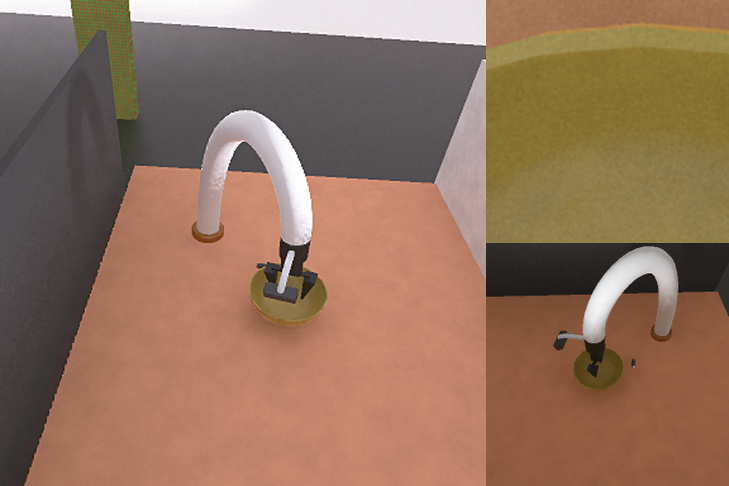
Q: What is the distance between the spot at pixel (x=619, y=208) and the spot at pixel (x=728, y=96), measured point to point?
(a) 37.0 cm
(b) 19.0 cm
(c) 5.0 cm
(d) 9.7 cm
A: c
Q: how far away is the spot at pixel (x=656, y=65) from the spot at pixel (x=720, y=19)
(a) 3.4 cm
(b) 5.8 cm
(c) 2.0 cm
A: a
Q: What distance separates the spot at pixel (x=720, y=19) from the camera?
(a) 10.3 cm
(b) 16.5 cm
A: b
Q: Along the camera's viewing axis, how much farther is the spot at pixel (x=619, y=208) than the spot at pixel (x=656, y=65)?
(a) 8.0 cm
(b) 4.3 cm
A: b
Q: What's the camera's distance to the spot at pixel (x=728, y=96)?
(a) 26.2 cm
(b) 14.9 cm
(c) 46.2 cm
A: b
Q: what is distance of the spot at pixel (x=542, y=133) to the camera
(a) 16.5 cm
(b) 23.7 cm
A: a
